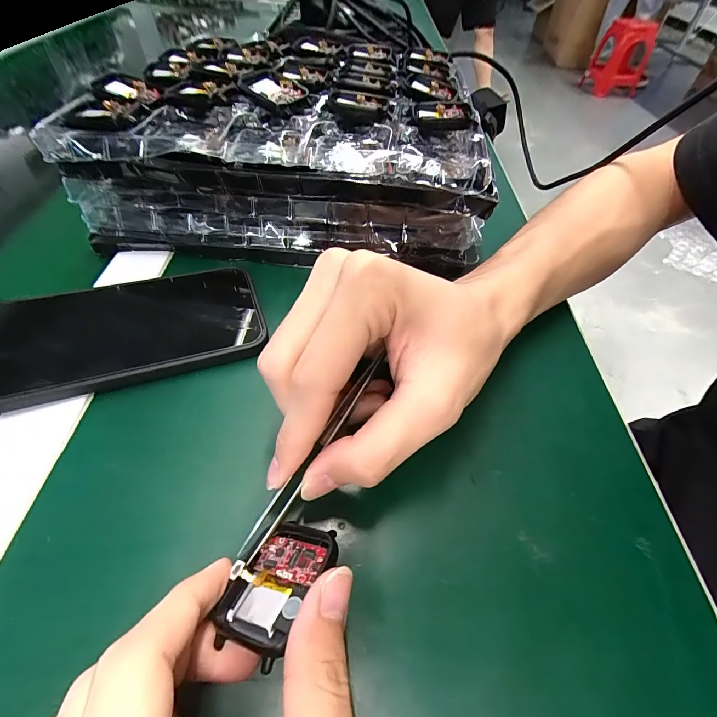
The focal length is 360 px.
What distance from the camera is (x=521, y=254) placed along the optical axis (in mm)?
221

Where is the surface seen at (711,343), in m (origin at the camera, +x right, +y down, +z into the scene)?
(1.163, -0.050, 1.196)

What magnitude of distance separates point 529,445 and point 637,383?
1.288 metres

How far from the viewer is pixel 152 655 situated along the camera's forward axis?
0.320ft

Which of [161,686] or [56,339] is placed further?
[56,339]

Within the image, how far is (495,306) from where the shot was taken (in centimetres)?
18.5

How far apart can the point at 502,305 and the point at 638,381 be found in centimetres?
131.2

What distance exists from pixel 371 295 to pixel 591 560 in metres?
0.153

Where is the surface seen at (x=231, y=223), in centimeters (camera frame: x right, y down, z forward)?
(-9.1, -9.6, 25.9)

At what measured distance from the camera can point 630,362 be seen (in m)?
1.243

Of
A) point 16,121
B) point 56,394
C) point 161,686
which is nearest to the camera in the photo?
point 161,686

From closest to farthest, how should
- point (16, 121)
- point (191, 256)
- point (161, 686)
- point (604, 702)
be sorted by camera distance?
point (161, 686) < point (604, 702) < point (191, 256) < point (16, 121)

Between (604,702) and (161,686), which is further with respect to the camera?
(604,702)

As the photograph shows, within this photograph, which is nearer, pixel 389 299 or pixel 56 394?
pixel 389 299

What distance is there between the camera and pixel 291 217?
9.55 inches

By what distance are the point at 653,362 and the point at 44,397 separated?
5.035 feet

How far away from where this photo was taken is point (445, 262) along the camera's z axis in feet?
0.902

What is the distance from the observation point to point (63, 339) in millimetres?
209

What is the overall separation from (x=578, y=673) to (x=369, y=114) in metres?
0.319

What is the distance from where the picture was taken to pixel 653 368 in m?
1.196

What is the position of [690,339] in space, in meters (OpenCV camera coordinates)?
(1.124, -0.066, 1.228)

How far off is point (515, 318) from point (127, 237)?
26.8 centimetres

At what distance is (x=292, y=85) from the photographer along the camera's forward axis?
0.883 feet
